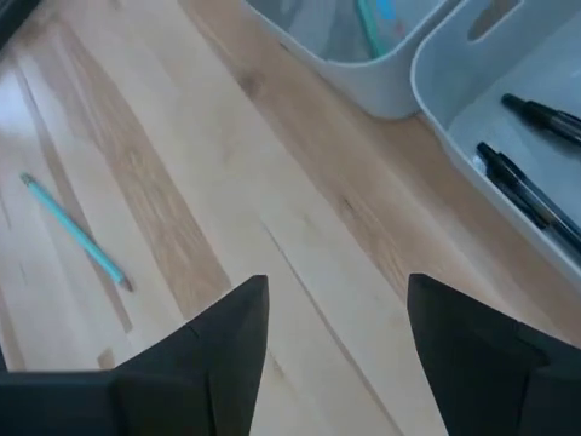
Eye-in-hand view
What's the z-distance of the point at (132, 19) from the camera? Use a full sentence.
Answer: Along the camera's viewing axis, the point at (132, 19) is 14.4 inches out.
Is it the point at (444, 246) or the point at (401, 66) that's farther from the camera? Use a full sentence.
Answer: When the point at (444, 246) and the point at (401, 66) are compared by camera distance, the farther is the point at (444, 246).
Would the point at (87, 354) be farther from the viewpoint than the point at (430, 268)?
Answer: yes
